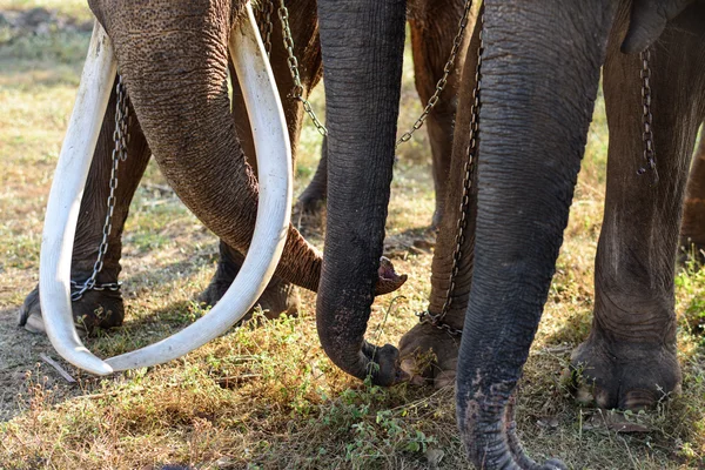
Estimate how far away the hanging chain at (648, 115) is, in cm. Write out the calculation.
Edges: (646, 48), (654, 181)
Physical span ≈ 38.3 cm
Span in pixels = √((654 − 646)² + (181 − 48)²) = 133 px
Focal length ≈ 980 px
Distance from the camera = focal length × physical span / span in pixels = 980 × 38.3 / 133 = 282.2 cm
